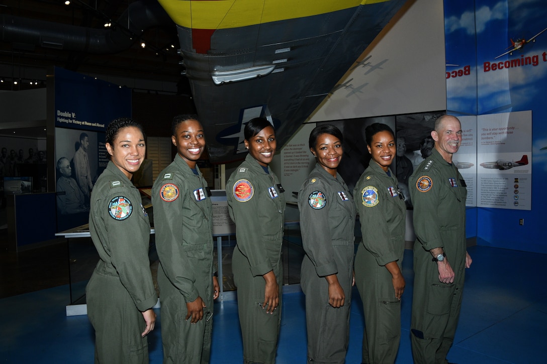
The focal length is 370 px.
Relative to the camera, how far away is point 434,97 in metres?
5.55

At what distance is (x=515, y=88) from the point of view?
241 inches

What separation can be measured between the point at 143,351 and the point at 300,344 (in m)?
1.73

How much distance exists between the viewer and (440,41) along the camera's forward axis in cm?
551

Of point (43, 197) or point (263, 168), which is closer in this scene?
point (263, 168)

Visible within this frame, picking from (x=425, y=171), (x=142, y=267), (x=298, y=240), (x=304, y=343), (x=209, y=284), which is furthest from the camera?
(x=298, y=240)

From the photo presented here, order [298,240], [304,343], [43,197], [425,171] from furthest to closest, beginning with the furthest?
[43,197] > [298,240] > [304,343] > [425,171]

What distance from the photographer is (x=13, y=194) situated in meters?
6.91

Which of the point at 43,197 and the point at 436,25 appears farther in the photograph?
the point at 43,197

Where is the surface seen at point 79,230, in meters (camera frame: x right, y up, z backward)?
(-1.88, -0.47, -3.64)

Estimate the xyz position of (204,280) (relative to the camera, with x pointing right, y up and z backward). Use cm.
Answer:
(-37, -52, -198)

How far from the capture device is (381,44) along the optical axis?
6.02 m

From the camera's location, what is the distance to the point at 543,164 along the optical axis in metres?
5.85

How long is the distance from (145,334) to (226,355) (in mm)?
1396

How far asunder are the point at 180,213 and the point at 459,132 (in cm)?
183

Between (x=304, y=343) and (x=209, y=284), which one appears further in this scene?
(x=304, y=343)

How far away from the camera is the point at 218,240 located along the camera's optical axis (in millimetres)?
4059

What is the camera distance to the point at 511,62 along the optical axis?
6.15 m

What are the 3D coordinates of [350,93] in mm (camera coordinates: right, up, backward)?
(1311, 1521, -6402)

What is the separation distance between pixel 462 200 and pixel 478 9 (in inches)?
209

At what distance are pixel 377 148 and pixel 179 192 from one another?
1218 mm

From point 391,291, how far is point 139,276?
4.44 ft

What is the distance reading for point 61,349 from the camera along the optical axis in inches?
121
